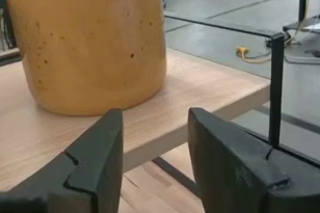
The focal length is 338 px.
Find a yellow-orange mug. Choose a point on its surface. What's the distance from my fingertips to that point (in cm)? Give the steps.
Where the fingertips would meet: at (155, 120), depth ≈ 10.9 cm
Yellow-orange mug: at (85, 29), depth ≈ 18.8 cm
Ahead = object depth - fingertip depth = 18.8 - 10.9 = 7.9 cm
Right of the fingertips ≈ -3.1 cm
Down from the fingertips ≈ -3.7 cm
Total distance = √(ahead² + right² + down²) = √(7.9² + (-3.1)² + (-3.7)²) = 9.3 cm
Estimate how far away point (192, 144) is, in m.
0.10
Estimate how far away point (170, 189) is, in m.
0.35
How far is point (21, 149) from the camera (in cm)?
18.2
